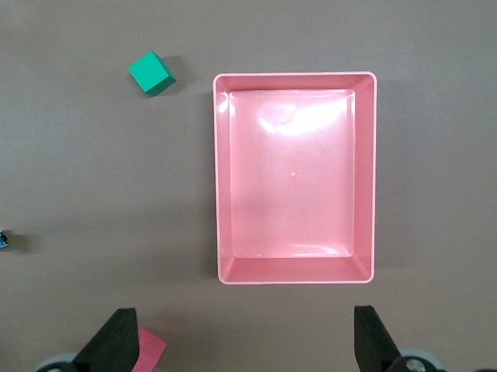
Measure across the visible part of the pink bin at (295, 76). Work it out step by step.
True span ≈ 32.4 cm
Edge pixels: (295, 73), (295, 283)
Apparent span = 283 − 73 = 210 px
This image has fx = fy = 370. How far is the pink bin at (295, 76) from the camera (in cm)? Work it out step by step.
Depth = focal length × true span ÷ apparent span = 370 × 32.4 ÷ 210 = 57.1 cm
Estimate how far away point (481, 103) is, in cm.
63.0
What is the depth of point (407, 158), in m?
0.64
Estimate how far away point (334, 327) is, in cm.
67.9
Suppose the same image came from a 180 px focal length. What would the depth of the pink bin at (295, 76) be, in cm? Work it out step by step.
Depth = focal length × true span ÷ apparent span = 180 × 32.4 ÷ 210 = 27.8 cm
